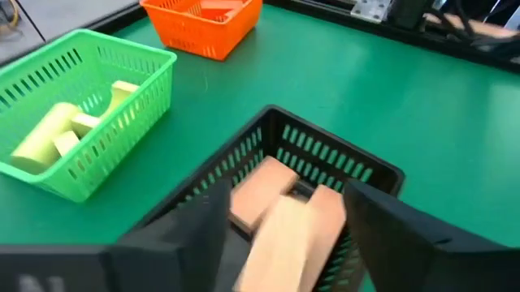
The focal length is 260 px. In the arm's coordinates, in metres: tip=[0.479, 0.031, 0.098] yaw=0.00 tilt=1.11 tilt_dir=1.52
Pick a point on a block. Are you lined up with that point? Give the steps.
Block: at (293, 235)
Spot straight below the gripper: (272, 244)
Gap right in the image ≈ 0.013 m
Gap up in the image ≈ 0.006 m
Image right, in the arm's axes = (cos(yaw), sin(yaw)) = (cos(0.00), sin(0.00)) = (1.000, 0.000)
Image up, in the arm's axes = (-sin(yaw), cos(yaw)) = (0.000, 1.000)
Move = gap right × image right + gap up × image up = 0.013 × (1.000, 0.000) + 0.006 × (0.000, 1.000) = (0.013, 0.006) m
Goal = tip + move = (0.479, 0.031) + (0.013, 0.006) = (0.492, 0.037) m
Distance to move = √(0.013² + 0.006²) = 0.014 m
Lined up (within 0.02 m)? 0.014 < 0.02, so yes
